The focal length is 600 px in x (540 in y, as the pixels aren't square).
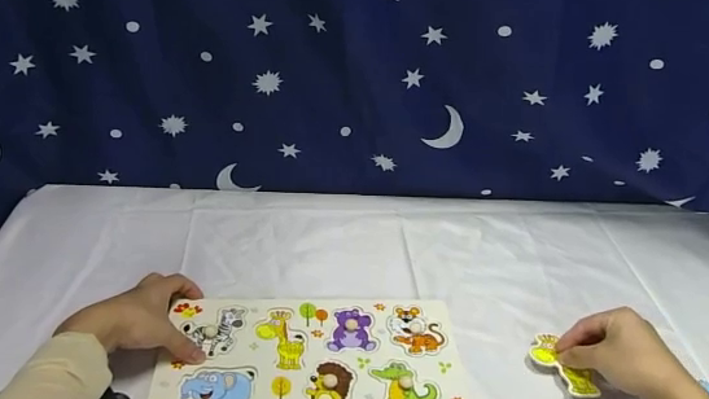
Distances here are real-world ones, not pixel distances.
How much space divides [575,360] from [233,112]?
47.7 cm

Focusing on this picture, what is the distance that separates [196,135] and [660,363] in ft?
1.842

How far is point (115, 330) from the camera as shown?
1.688 ft

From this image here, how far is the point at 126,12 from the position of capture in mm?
625

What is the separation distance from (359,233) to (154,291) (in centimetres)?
27.7

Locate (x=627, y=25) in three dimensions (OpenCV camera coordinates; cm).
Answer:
(29.6, -20.9, 62.8)

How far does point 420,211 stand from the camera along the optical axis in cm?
83.2

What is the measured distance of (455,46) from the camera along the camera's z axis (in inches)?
25.80

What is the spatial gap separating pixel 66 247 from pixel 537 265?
56.6cm

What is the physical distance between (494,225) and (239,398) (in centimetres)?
40.7

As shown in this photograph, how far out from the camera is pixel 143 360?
59.8cm

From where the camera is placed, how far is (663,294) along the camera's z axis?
73.5 centimetres

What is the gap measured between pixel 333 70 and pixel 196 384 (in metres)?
0.390

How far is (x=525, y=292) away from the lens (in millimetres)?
719

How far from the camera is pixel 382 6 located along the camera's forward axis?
0.621 meters

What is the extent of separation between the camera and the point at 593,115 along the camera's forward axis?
0.718 meters

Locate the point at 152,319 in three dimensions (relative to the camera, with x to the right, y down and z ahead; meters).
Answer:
(-0.185, 0.119, 0.567)

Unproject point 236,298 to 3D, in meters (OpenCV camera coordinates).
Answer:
(-0.130, 0.117, 0.674)
